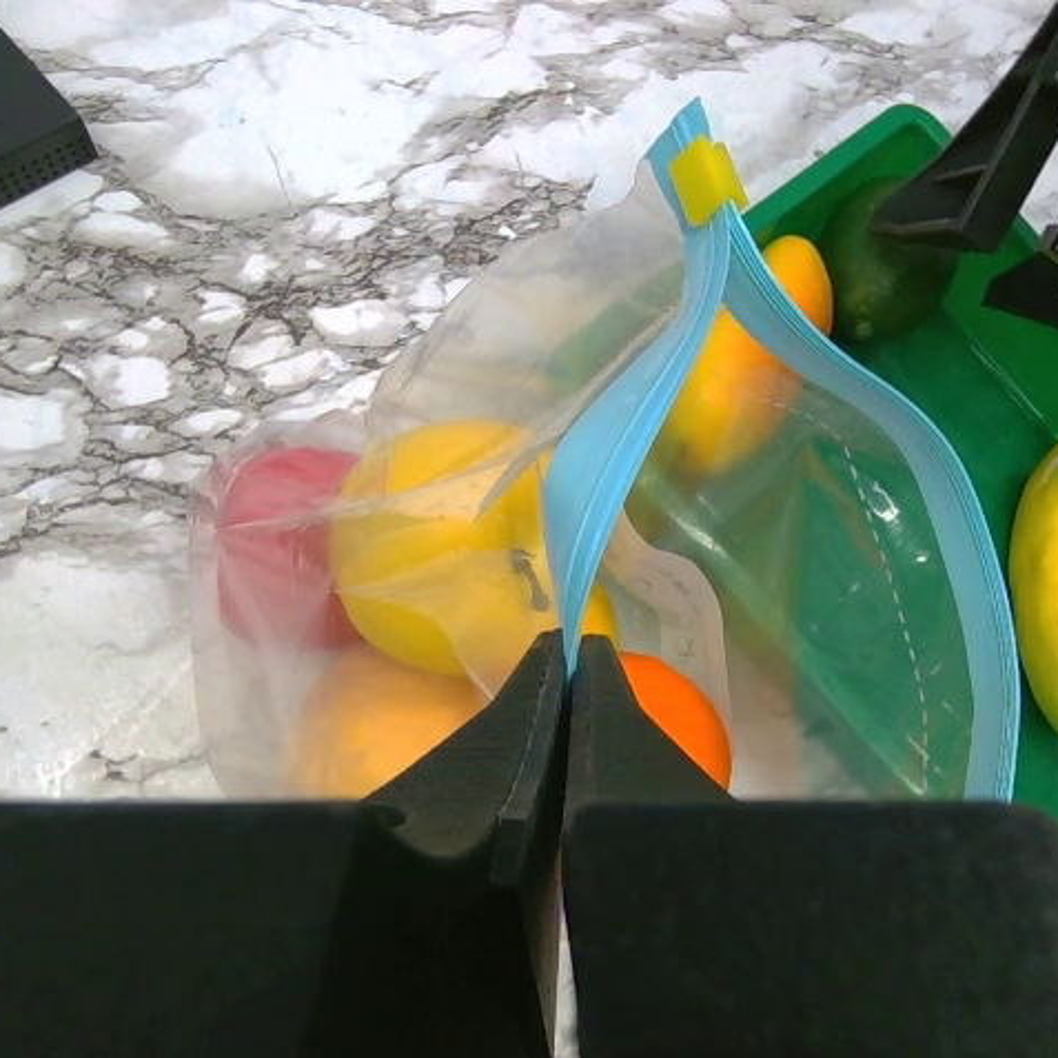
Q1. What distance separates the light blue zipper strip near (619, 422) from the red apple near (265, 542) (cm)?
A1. 23.0

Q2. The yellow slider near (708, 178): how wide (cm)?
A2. 1.1

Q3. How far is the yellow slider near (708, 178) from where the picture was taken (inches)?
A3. 6.3

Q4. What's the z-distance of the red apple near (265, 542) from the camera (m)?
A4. 0.321

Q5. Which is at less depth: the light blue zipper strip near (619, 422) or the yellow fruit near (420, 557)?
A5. light blue zipper strip

